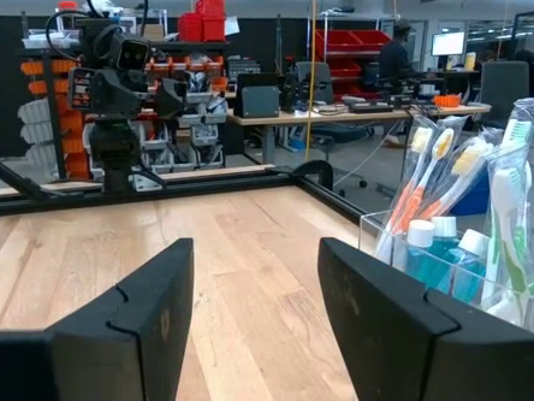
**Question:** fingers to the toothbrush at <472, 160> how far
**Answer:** About 336mm

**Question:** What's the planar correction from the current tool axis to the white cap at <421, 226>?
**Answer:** Right 183mm, down 110mm

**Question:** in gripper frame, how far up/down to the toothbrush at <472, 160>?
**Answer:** Down 47mm

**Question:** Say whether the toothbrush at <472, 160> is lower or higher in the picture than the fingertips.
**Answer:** Higher

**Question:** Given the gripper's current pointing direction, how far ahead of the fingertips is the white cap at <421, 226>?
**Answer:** About 237mm

